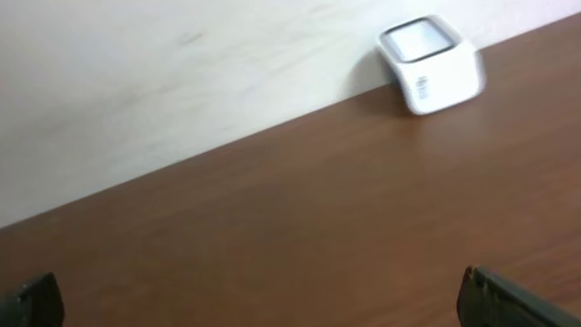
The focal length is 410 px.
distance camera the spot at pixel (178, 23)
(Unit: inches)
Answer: 21.7 inches
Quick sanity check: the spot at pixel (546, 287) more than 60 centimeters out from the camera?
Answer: No
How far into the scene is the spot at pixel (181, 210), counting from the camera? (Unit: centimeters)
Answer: 51.0 centimeters
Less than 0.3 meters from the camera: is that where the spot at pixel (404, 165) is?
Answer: No
